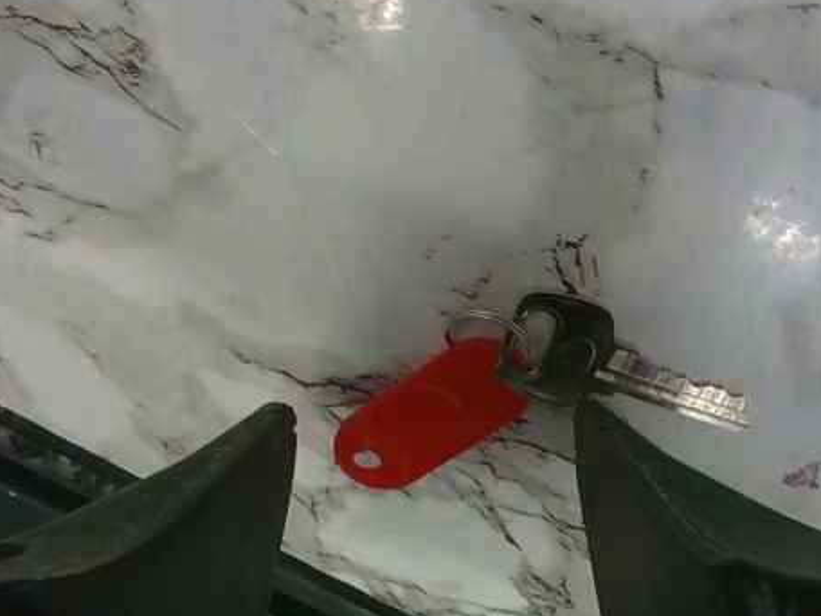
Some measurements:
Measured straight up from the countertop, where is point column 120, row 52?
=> 0.0 inches
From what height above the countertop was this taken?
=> 4.6 inches
